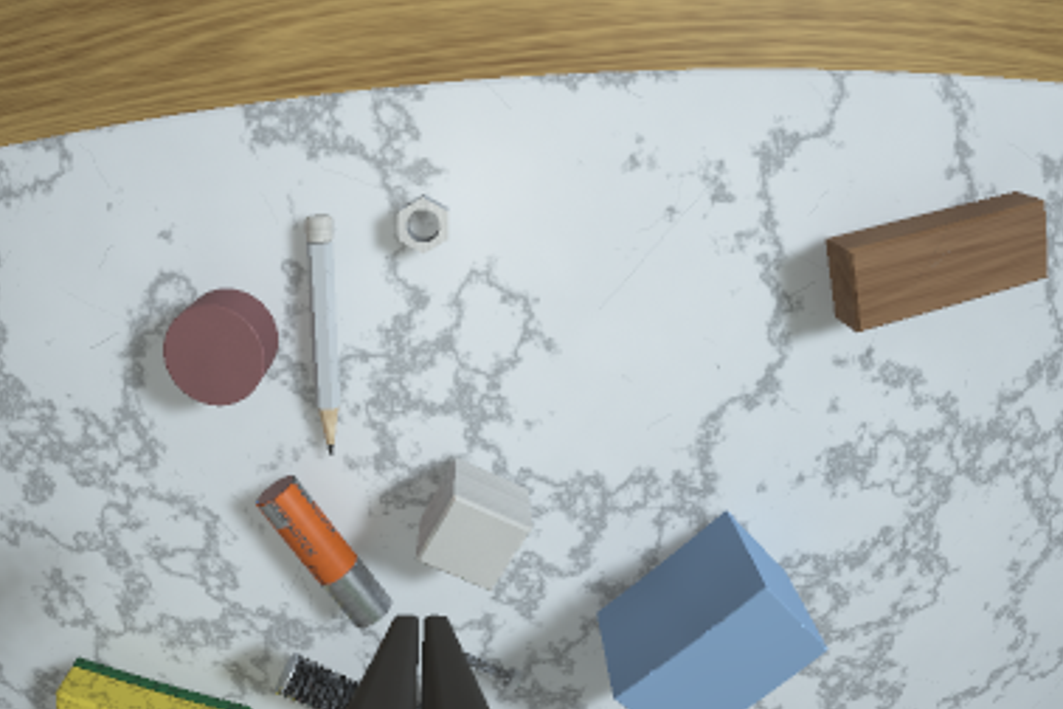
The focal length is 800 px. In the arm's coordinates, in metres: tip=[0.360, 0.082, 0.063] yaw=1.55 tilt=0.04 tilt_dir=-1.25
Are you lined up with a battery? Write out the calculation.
Battery: pixel (324, 552)
Spot straight below the gripper: (445, 375)
Gap right in the image: about -0.041 m
Gap up in the image: about -0.065 m
Image right, in the arm's axes = (cos(yaw), sin(yaw)) = (cos(1.55), sin(1.55)) = (0.021, 1.000)
Image up, in the arm's axes = (-sin(yaw), cos(yaw)) = (-1.000, 0.021)
Move = gap right * image right + gap up * image up = -0.041 * (0.021, 1.000) + (-0.065) * (-1.000, 0.021) = (0.064, -0.042) m
Goal = tip + move = (0.360, 0.082) + (0.064, -0.042) = (0.424, 0.040) m
Length of the move = sqrt(0.064^2 + (-0.042)^2) = 0.077 m
Lined up (within 0.02 m)? 0.077 >= 0.02, so no
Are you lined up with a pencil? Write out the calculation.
Pencil: pixel (324, 322)
Spot straight below the gripper: (445, 375)
Gap right in the image: about -0.040 m
Gap up in the image: about 0.021 m
Image right, in the arm's axes = (cos(yaw), sin(yaw)) = (cos(1.55), sin(1.55)) = (0.021, 1.000)
Image up, in the arm's axes = (-sin(yaw), cos(yaw)) = (-1.000, 0.021)
Move = gap right * image right + gap up * image up = -0.040 * (0.021, 1.000) + 0.021 * (-1.000, 0.021) = (-0.022, -0.040) m
Goal = tip + move = (0.360, 0.082) + (-0.022, -0.040) = (0.338, 0.042) m
Length of the move = sqrt((-0.022)^2 + (-0.040)^2) = 0.046 m
Lined up (within 0.02 m)? 0.046 >= 0.02, so no
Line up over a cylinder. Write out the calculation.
Cylinder: pixel (220, 347)
Spot straight below the gripper: (445, 375)
Gap right in the image: about -0.073 m
Gap up in the image: about 0.014 m
Image right, in the arm's axes = (cos(yaw), sin(yaw)) = (cos(1.55), sin(1.55)) = (0.021, 1.000)
Image up, in the arm's axes = (-sin(yaw), cos(yaw)) = (-1.000, 0.021)
Move = gap right * image right + gap up * image up = -0.073 * (0.021, 1.000) + 0.014 * (-1.000, 0.021) = (-0.016, -0.073) m
Goal = tip + move = (0.360, 0.082) + (-0.016, -0.073) = (0.344, 0.009) m
Length of the move = sqrt((-0.016)^2 + (-0.073)^2) = 0.075 m
Lined up before the move (within 0.02 m)? 0.075 >= 0.02, so no
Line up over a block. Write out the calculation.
Block: pixel (473, 524)
Spot straight below the gripper: (445, 375)
Gap right in the image: about 0.013 m
Gap up in the image: about -0.042 m
Image right, in the arm's axes = (cos(yaw), sin(yaw)) = (cos(1.55), sin(1.55)) = (0.021, 1.000)
Image up, in the arm's axes = (-sin(yaw), cos(yaw)) = (-1.000, 0.021)
Move = gap right * image right + gap up * image up = 0.013 * (0.021, 1.000) + (-0.042) * (-1.000, 0.021) = (0.042, 0.012) m
Goal = tip + move = (0.360, 0.082) + (0.042, 0.012) = (0.402, 0.094) m
Length of the move = sqrt(0.042^2 + 0.012^2) = 0.044 m
Lined up before the move (within 0.02 m)? 0.044 >= 0.02, so no
